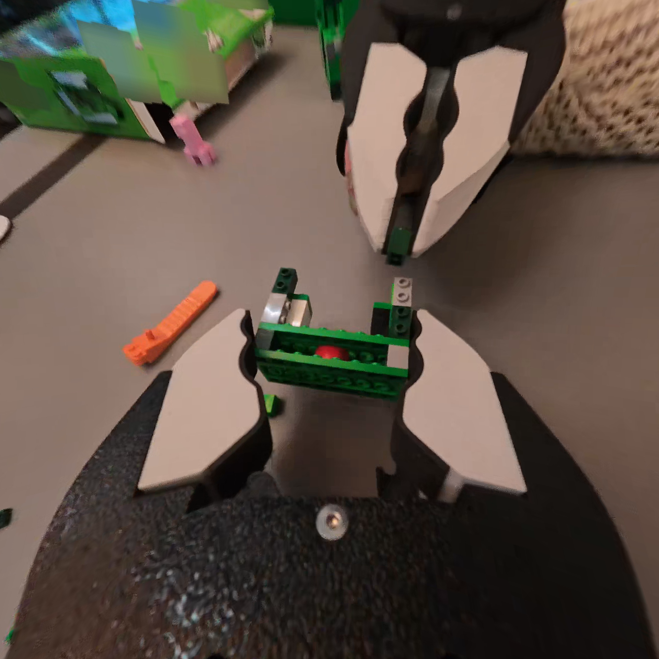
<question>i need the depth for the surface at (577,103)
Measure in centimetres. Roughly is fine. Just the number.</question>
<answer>20</answer>
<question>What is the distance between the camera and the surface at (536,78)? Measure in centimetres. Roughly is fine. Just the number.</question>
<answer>11</answer>
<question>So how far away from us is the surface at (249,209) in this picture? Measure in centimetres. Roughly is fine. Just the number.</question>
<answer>24</answer>
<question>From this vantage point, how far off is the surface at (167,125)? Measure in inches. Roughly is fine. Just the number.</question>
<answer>13</answer>
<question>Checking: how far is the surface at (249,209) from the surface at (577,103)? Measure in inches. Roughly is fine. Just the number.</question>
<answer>10</answer>
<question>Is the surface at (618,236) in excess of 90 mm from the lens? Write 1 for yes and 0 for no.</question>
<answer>1</answer>
